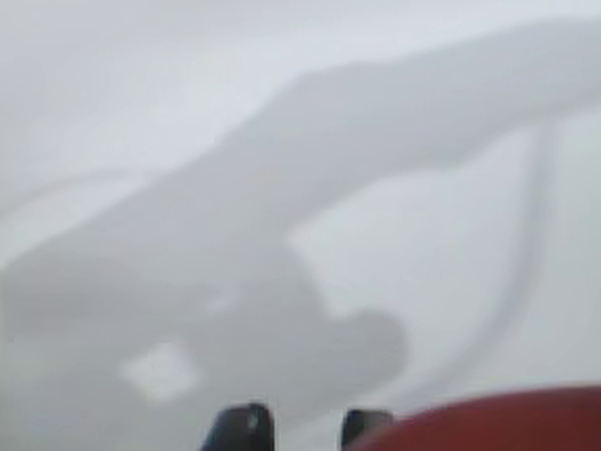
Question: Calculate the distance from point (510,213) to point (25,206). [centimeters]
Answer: 16.9 cm

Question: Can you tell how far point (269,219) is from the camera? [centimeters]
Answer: 31.5 cm

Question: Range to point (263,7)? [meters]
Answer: 0.433 m

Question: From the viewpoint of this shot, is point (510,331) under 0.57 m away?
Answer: Yes

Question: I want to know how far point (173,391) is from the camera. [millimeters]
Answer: 267 mm

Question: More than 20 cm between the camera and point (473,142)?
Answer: Yes

